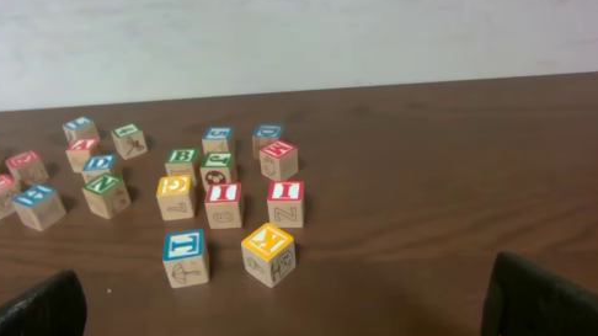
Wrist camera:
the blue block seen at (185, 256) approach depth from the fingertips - 166mm.
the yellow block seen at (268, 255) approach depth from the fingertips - 163mm.
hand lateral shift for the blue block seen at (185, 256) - 69mm to the left.
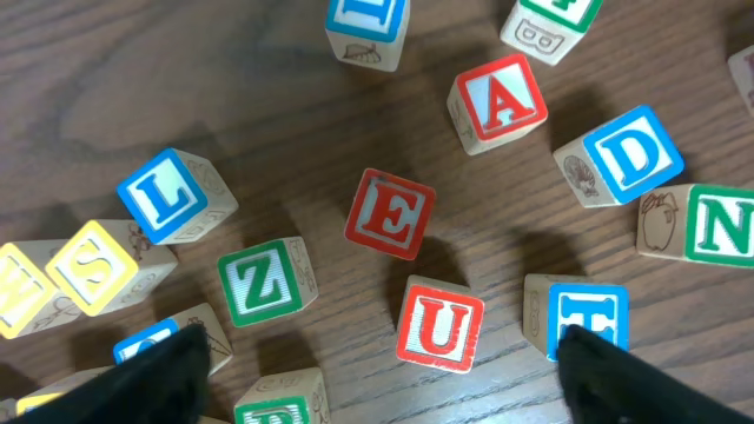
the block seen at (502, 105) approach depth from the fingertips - 83mm.
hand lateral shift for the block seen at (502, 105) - 49mm to the right.
